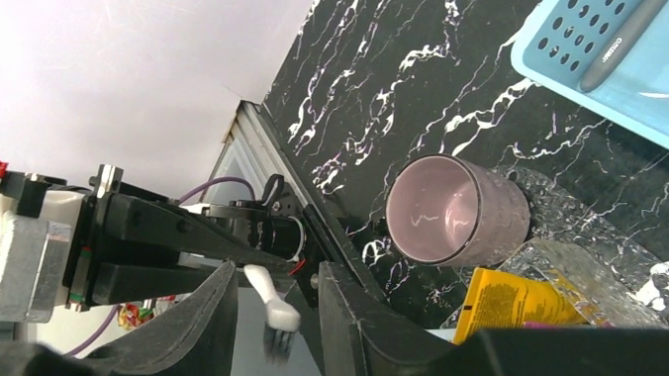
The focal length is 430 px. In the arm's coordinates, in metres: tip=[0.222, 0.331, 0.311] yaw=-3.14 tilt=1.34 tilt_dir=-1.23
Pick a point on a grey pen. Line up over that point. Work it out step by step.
Grey pen: pixel (628, 31)
Going straight down, the gripper lands at: (507, 289)
Offset right in the image ≈ 0.062 m
Offset up in the image ≈ 0.188 m
Image right, in the arm's axes = (cos(yaw), sin(yaw)) = (cos(-3.14), sin(-3.14)) = (-1.000, -0.002)
Image up, in the arm's axes = (-sin(yaw), cos(yaw)) = (0.002, -1.000)
Move = offset right · image right + offset up · image up = 0.062 · (-1.000, -0.002) + 0.188 · (0.002, -1.000) = (-0.062, -0.188) m
New position = tip + move = (0.222, 0.331) + (-0.062, -0.188) = (0.160, 0.143) m
Distance to move = √((-0.062)² + (-0.188)²) = 0.198 m
Already lined up (within 0.02 m)? 0.198 ≥ 0.02, so no
